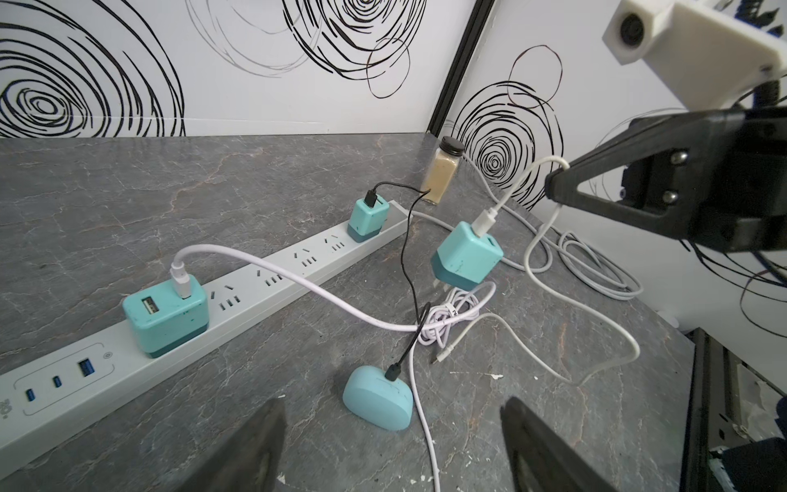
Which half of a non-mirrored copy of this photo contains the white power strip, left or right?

Left

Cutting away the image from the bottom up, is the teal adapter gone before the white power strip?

No

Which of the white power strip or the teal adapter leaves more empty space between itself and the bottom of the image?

The teal adapter

